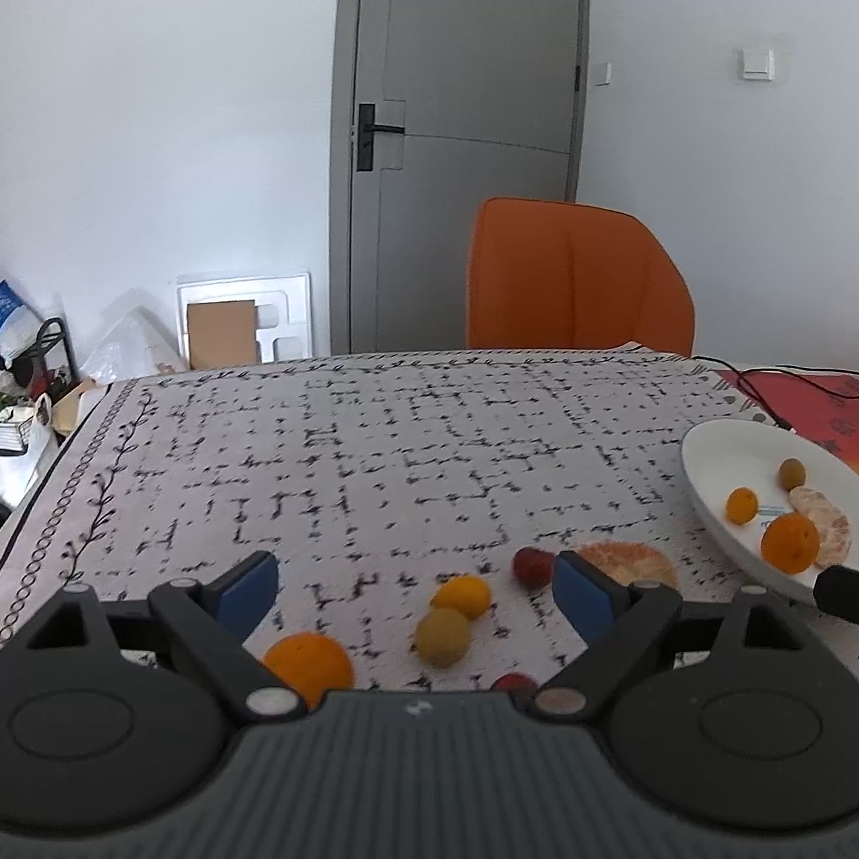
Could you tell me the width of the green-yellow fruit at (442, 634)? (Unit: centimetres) 2.6 centimetres
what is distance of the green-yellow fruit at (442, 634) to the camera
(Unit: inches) 8.3 inches
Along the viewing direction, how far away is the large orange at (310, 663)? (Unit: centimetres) 18.3 centimetres
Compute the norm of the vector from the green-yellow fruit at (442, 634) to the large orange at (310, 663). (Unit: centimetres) 6.2 centimetres
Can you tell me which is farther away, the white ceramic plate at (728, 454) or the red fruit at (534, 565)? The white ceramic plate
